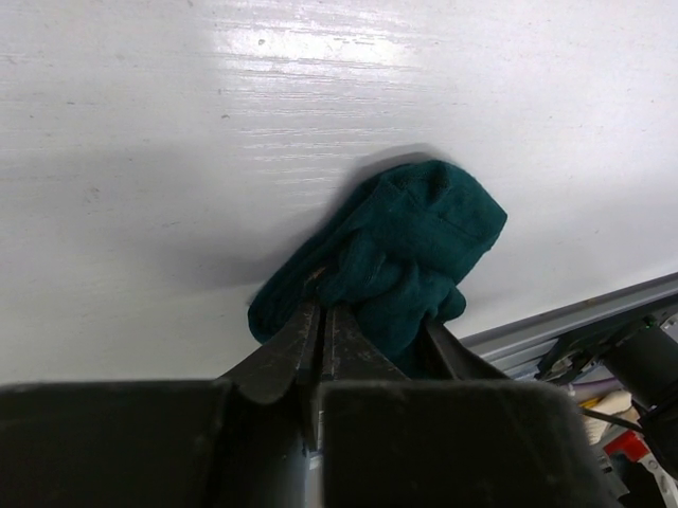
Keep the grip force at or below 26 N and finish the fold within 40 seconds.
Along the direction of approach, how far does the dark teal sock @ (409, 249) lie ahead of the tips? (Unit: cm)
About 1.7 cm

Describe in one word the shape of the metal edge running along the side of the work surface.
Straight

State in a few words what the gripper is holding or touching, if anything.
A dark teal folded fabric item

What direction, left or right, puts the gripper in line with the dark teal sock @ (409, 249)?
Right

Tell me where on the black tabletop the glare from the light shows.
The tabletop is white, not black, and the glare shows near the top of the photo.

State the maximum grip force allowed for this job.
The maximum grip force allowed is 26 N.

